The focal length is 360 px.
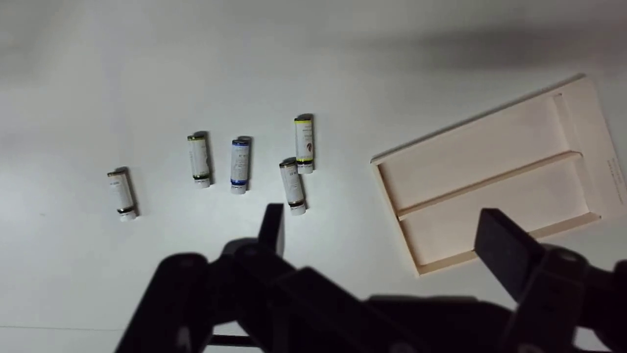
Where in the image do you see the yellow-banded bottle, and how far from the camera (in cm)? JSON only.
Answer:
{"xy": [303, 142], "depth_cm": 49.8}

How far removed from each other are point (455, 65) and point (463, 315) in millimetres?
456

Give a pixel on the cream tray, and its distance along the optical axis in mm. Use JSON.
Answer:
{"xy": [490, 183], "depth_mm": 495}

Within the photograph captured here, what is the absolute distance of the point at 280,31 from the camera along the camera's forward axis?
0.496 metres

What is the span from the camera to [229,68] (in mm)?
512

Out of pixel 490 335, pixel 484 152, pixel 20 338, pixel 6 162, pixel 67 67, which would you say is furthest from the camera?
pixel 20 338

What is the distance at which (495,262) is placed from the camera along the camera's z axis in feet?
0.474

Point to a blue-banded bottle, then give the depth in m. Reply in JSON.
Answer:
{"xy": [239, 164], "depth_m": 0.511}

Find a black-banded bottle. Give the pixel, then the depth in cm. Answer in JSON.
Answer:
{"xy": [292, 185], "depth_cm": 51.3}

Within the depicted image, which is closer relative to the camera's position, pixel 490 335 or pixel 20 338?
pixel 490 335

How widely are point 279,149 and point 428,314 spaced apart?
17.67 inches

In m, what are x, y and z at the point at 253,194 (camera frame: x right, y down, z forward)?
(-0.094, 0.025, 0.541)

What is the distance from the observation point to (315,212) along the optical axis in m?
0.537

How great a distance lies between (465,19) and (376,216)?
0.953ft

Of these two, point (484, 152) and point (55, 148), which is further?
point (55, 148)

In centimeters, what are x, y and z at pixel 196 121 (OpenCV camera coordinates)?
(-17.7, -8.4, 53.0)

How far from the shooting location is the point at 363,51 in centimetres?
48.9

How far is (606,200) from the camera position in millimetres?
474

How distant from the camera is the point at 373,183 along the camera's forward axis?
1.708 ft

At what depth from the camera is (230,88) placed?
1.695 ft
